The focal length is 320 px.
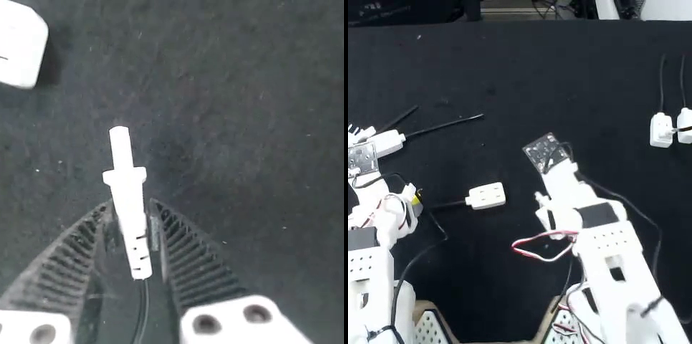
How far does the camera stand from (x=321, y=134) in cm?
16.4

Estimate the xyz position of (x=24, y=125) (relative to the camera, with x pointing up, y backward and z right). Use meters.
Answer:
(0.021, -0.143, -0.066)

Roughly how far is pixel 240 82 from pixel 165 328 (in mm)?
124

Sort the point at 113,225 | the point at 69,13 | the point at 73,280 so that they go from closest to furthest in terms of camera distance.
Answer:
the point at 73,280
the point at 113,225
the point at 69,13

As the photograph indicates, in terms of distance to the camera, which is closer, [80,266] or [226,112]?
[80,266]

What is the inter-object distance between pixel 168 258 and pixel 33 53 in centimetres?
9.5

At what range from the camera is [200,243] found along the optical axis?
0.338 ft

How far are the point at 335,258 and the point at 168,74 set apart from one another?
12.5 cm

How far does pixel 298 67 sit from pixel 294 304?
0.118m

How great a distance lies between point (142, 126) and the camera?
150 millimetres

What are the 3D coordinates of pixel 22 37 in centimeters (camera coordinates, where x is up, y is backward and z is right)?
(5.2, -12.2, -5.8)

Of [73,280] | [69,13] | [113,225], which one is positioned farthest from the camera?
[69,13]

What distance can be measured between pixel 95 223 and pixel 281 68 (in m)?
0.113

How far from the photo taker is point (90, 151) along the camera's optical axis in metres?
0.148

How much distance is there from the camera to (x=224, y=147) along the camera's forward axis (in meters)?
0.157

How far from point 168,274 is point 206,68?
0.324 feet

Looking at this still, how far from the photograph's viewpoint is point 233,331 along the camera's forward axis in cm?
7.2

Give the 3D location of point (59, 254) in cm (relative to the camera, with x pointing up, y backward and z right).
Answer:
(-2.4, -9.5, -3.3)

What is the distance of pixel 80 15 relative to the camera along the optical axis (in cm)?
14.2

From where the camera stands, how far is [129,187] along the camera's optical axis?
4.59 inches

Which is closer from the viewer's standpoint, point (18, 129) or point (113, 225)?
point (113, 225)

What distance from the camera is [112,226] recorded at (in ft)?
0.377

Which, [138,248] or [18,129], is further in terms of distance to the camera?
[18,129]
